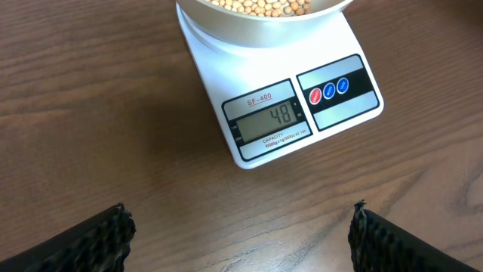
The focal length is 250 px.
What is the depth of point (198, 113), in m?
0.231
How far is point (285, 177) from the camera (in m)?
0.224
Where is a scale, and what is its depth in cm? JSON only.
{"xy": [294, 91], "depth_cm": 22.1}
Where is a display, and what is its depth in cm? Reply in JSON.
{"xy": [275, 117], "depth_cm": 21.7}
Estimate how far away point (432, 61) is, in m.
0.260
